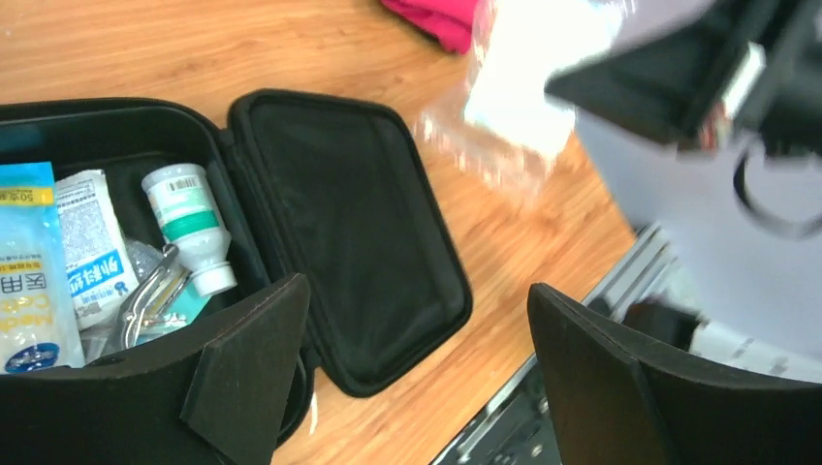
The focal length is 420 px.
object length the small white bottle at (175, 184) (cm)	10.1
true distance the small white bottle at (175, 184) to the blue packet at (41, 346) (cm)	13.0
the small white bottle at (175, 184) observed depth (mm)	309
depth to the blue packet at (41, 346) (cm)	25.0
